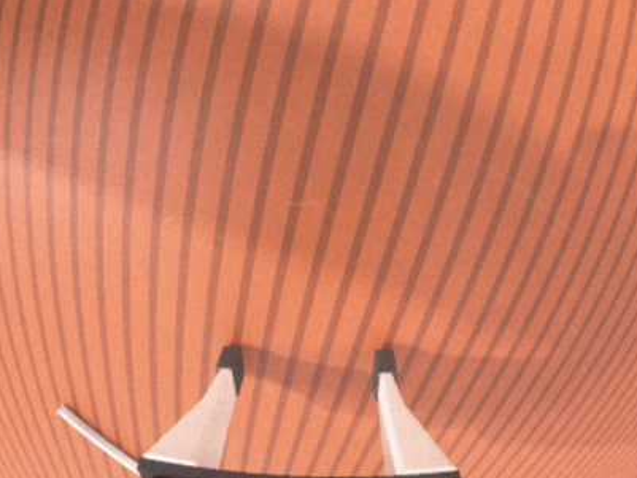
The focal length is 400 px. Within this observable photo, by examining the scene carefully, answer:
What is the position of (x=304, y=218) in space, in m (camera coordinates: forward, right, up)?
(0.149, -0.005, 0.008)

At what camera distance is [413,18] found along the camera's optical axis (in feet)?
0.40

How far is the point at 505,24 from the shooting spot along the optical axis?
4.72 inches

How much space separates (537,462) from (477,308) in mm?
164

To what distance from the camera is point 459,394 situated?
187 millimetres

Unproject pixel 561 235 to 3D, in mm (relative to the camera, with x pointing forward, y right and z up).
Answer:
(153, 108, 1)

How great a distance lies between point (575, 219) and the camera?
15.0 cm

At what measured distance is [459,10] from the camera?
0.389 feet

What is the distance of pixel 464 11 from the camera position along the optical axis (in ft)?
0.39

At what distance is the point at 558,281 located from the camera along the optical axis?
0.16m

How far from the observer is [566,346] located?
7.02 inches

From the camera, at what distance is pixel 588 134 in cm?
13.5

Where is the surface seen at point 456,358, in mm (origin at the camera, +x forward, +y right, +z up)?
(177, 66, -58)
